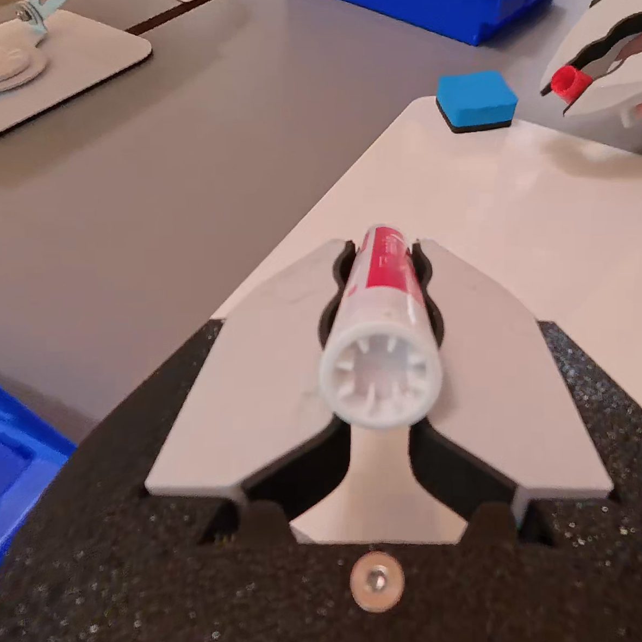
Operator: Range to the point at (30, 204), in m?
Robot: around 0.313 m
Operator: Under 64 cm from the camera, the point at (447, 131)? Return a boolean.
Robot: true
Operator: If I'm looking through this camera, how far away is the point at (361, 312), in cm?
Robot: around 6.9 cm
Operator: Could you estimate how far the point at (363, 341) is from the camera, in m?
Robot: around 0.067 m
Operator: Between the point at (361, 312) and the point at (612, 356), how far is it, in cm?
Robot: around 20.0 cm
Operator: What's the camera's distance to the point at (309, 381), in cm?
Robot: around 8.2 cm
